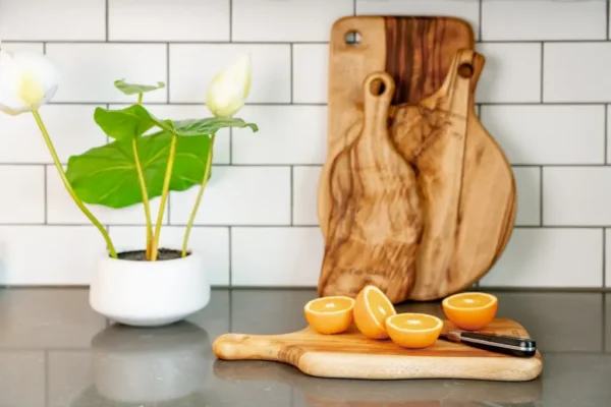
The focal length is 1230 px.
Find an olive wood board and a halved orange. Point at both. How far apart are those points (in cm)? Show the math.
Olive wood board: at (381, 355), depth ≈ 140.5 cm
Halved orange: at (470, 309), depth ≈ 151.7 cm
Offset across the image ≈ 12.5 cm
Depth offset = 151.7 - 140.5 = 11.2 cm
Distance = sqrt(offset across the image^2 + depth offset^2) = sqrt(12.5^2 + 11.2^2) = 16.8 cm
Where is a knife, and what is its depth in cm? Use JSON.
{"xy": [493, 342], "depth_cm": 142.4}
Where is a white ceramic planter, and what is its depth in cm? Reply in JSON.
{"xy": [149, 290], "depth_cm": 155.4}
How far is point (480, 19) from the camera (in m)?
1.773
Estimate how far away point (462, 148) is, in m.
1.725
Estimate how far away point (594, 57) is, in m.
1.774
